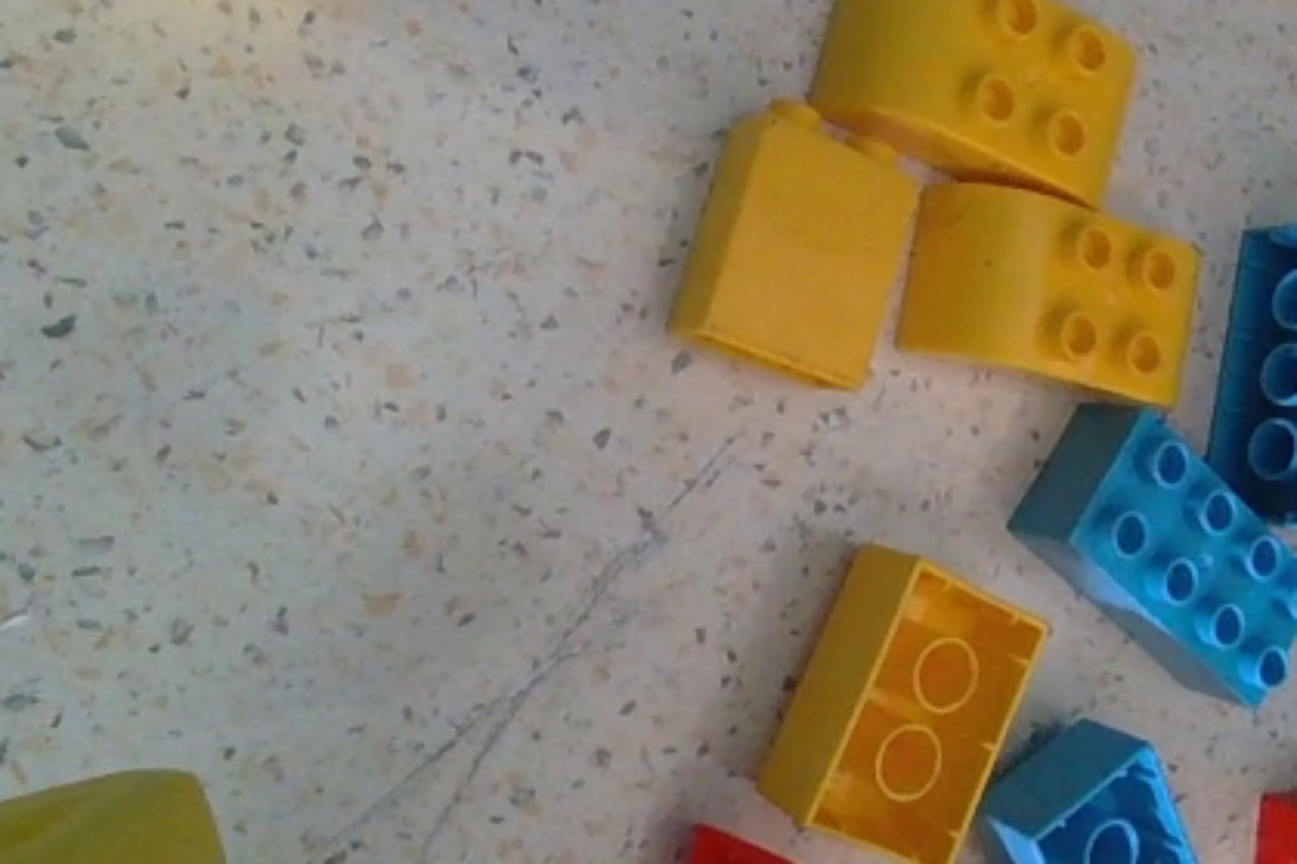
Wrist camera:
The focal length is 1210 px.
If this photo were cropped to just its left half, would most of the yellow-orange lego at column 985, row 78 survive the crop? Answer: no
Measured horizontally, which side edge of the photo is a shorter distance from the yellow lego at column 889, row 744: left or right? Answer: right
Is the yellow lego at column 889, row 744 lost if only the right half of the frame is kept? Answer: no
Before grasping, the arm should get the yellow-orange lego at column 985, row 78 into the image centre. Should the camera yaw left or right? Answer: right
